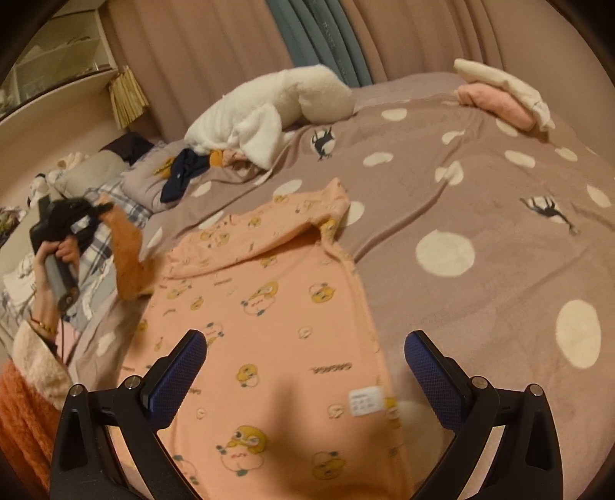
Give the depth of point (490, 238) relative to the camera. Answer in centimeters. Digits only.
19.6
Distance from camera: which is greater, point (333, 422) or point (322, 314)?
point (322, 314)
Tell me the distance between the camera and point (447, 332). Answer in centimeters. Digits only.
15.6
Is point (301, 152) or point (186, 120) the nearer one?
point (301, 152)
If I drew a straight line from point (490, 238) to point (447, 332), how long would it be (centimeters)? Digits only.
12.4
